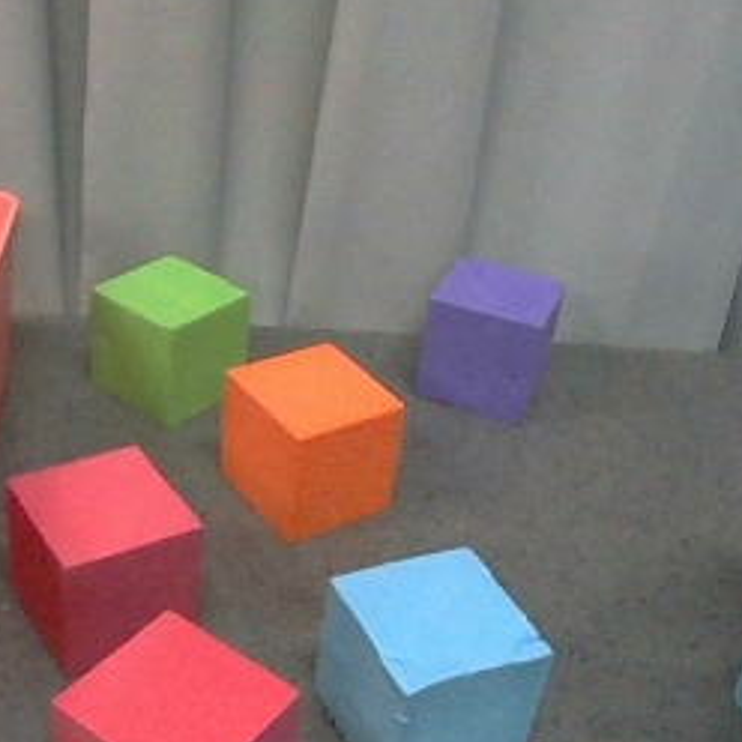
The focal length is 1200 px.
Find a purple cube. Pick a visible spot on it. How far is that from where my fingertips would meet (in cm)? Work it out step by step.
Where the fingertips would meet: pixel (335, 653), depth ~ 10.2 cm
Purple cube: pixel (492, 312), depth ~ 62.6 cm
Forward = object depth - fingertip depth = 62.6 - 10.2 = 52.4 cm
Right of the fingertips ~ 13.5 cm
Down from the fingertips ~ -8.3 cm
Total distance = sqrt(forward**2 + right**2 + down**2) = sqrt(52.4**2 + 13.5**2 + (-8.3)**2) = 54.7 cm
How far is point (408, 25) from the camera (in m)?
0.613
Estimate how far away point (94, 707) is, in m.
0.386
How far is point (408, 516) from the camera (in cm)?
57.9
